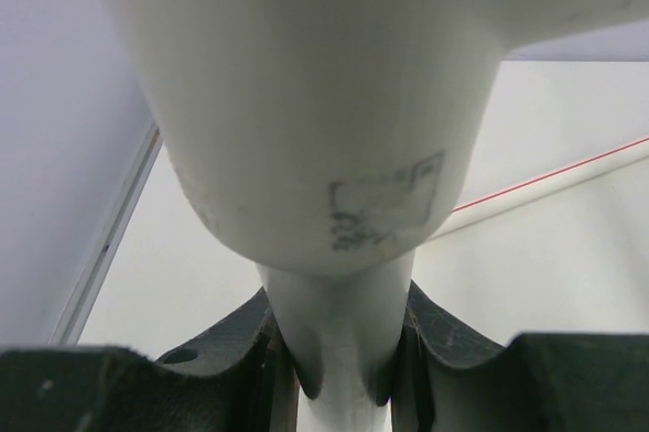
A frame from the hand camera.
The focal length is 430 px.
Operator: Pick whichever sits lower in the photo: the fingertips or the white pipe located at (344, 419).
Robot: the white pipe located at (344, 419)
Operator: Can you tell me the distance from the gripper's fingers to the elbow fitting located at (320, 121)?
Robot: 10.7 centimetres
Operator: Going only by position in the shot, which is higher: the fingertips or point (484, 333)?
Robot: the fingertips
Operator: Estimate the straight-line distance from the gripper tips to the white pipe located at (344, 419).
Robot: 5.1 centimetres
